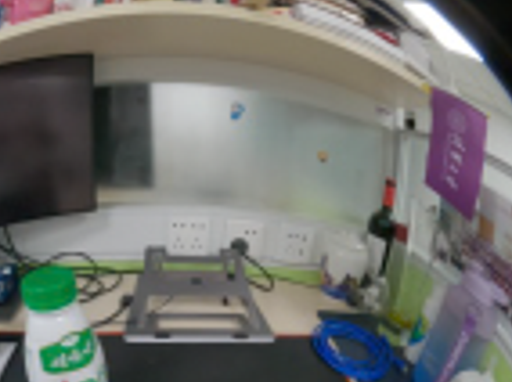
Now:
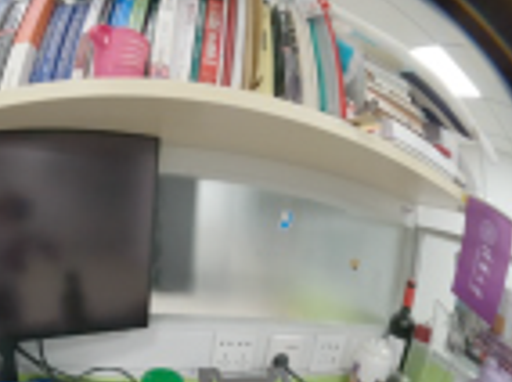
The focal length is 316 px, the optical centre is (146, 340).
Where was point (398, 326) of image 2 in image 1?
[377, 225]
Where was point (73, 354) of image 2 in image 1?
[41, 243]
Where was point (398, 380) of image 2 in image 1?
[372, 278]
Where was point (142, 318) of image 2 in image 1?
[89, 205]
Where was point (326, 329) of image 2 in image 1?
[291, 219]
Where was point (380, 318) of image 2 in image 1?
[360, 218]
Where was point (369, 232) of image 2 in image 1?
[338, 127]
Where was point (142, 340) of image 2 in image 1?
[97, 224]
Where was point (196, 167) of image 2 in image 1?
[135, 72]
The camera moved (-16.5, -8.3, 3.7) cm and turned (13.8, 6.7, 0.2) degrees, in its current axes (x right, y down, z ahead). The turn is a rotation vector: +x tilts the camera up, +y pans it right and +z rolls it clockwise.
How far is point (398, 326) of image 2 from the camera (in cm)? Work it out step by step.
Match in image 1: (377, 225)
Lens distortion: too large to triangulate
Depth ~ 55.6 cm
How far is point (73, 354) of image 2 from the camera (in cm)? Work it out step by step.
Match in image 1: (41, 243)
Lens distortion: too large to triangulate
Depth ~ 60.9 cm
